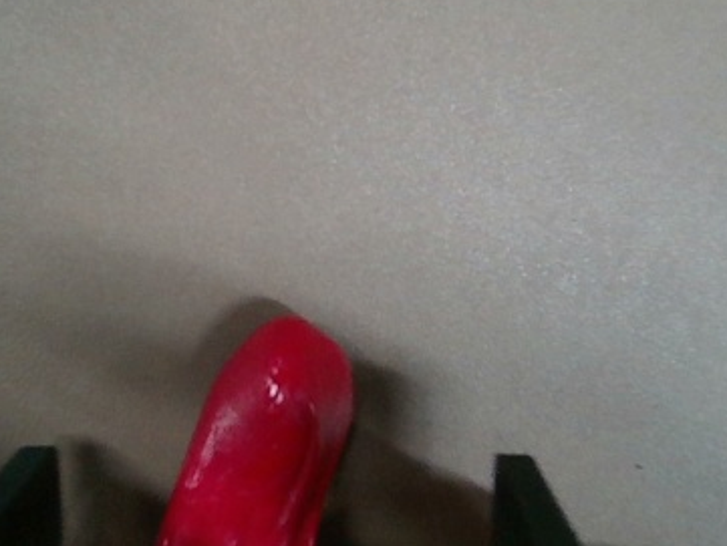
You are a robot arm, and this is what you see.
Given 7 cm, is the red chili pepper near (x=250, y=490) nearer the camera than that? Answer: no
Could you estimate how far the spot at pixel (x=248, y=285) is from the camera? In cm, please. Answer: approximately 15.5 cm
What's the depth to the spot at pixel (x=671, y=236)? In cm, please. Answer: approximately 17.2 cm
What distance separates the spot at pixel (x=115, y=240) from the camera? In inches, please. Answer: approximately 5.8 in
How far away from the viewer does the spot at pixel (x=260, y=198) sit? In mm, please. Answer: approximately 152 mm
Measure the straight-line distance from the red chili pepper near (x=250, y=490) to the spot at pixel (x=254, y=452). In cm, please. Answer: approximately 0.7 cm
